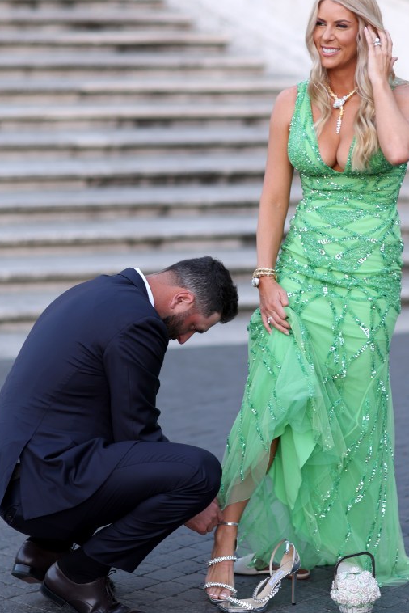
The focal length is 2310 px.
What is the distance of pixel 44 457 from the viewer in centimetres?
703

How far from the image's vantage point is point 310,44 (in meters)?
7.64

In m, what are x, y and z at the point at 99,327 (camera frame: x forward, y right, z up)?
(7.08, -0.32, -0.06)

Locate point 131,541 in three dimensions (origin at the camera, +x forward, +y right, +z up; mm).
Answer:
(7213, -229, -734)

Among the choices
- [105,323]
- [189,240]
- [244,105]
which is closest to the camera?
[105,323]

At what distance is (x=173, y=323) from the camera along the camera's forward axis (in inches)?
289

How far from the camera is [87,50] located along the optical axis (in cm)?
2304

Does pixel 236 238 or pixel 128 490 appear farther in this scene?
pixel 236 238

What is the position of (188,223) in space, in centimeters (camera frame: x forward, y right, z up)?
(1865, -13, 67)

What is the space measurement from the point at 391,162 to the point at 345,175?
0.24 m

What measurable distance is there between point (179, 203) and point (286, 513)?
1125 cm

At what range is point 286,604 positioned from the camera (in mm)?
7722

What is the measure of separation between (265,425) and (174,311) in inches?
21.4

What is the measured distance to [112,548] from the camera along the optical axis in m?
7.20

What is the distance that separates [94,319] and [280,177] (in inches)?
45.5

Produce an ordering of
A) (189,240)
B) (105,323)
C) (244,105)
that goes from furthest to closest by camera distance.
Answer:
(244,105)
(189,240)
(105,323)

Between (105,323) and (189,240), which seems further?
(189,240)

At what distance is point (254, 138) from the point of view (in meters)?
20.7

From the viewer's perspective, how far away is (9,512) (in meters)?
7.21

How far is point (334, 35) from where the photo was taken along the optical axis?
7.47 m

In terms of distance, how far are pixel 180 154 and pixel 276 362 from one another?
12869 mm

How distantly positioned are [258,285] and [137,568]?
119 cm
